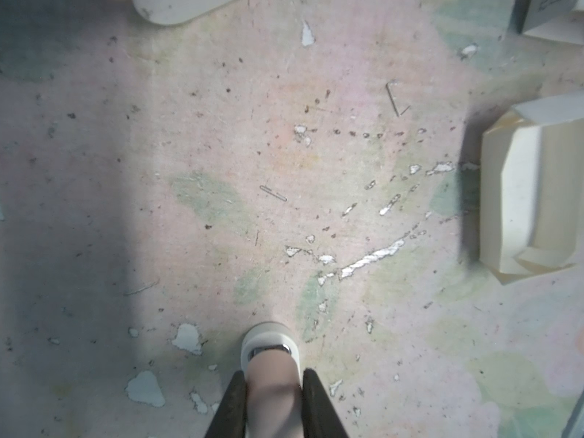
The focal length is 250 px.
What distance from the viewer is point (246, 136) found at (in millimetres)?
93

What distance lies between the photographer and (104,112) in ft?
0.27

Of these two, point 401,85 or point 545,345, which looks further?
point 545,345

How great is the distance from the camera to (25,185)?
82 mm

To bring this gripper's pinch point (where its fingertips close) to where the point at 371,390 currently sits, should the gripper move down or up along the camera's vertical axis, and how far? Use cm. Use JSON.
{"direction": "down", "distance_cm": 2.7}

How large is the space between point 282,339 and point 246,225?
0.05 metres

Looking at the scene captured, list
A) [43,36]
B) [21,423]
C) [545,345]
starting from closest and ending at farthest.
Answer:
[43,36]
[21,423]
[545,345]

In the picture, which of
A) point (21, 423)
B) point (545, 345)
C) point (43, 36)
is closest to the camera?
point (43, 36)

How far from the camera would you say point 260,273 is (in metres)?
0.10

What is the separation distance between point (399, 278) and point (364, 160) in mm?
54

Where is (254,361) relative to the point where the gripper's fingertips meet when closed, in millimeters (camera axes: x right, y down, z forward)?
(-7, -6, 1)

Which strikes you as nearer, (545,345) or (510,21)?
(510,21)

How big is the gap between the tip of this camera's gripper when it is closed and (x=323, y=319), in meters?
0.04

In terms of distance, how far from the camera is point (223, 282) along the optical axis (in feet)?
0.34

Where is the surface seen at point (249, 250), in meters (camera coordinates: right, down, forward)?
(-0.018, 0.013, 0.101)

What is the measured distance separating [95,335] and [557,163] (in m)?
0.20

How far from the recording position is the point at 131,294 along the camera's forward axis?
9.6 centimetres

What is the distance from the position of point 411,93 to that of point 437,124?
0.02 meters

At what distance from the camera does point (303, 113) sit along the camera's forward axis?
0.10 metres

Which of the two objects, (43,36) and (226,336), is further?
(226,336)

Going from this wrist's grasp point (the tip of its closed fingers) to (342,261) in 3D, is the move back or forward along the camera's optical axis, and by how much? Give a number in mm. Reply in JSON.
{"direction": "forward", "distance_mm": 20}

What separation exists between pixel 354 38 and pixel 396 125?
3.3 cm

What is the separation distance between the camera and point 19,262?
8.7cm

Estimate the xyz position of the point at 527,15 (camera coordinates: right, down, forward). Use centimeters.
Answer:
(8.4, -6.8, 10.1)

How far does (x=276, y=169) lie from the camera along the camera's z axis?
0.10 metres

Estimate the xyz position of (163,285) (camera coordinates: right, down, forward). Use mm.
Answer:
(-54, 26, 98)

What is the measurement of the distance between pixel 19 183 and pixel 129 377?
86 mm
